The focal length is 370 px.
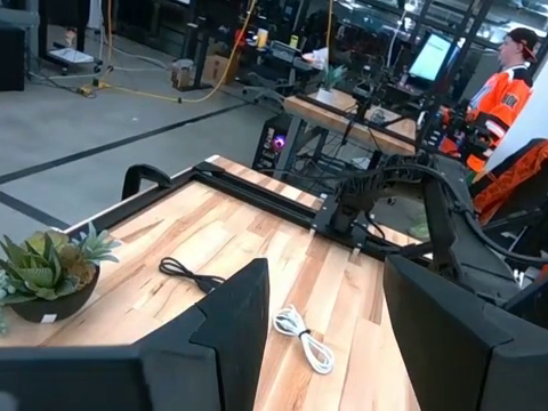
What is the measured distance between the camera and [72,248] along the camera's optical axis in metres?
0.429

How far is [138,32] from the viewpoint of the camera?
514.6 cm

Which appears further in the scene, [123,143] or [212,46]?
[212,46]

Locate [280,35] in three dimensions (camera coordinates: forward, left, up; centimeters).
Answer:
(419.4, -7.7, 191.9)

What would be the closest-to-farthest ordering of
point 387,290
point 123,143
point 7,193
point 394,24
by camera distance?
point 387,290 < point 7,193 < point 123,143 < point 394,24

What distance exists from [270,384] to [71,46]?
4458 millimetres

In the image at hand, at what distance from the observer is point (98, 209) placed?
2.046 m

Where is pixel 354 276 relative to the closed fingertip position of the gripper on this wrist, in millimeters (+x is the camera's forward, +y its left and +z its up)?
(626, -147, -123)

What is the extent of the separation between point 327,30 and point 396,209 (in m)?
2.313

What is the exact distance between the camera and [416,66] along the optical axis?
3260 millimetres

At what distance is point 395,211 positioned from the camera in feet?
10.113

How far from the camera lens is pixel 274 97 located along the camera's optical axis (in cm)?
494.1

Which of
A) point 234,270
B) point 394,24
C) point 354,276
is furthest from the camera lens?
point 394,24

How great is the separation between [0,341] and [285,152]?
6.395 ft

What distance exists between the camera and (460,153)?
192.3cm

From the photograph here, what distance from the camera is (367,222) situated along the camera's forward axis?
88.4 centimetres

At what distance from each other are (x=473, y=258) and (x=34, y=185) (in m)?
2.277

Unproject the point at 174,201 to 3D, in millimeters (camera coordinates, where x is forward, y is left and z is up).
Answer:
(777, 205, 8)

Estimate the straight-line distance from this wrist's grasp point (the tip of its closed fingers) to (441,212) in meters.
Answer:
0.330

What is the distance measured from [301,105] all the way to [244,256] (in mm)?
1505

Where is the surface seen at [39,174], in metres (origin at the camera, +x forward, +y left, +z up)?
(2.165, 1.335, 0.178)

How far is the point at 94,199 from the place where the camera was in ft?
6.941

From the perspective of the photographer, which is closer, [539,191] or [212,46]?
[539,191]

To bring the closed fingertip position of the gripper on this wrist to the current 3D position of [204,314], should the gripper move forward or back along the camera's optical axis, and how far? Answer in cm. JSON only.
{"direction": "back", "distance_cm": 3.9}

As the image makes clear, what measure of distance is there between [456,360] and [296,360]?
48.3cm

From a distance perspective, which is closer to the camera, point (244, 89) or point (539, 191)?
point (539, 191)

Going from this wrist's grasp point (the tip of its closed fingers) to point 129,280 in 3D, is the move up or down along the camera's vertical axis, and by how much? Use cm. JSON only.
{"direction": "down", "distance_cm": 9.0}
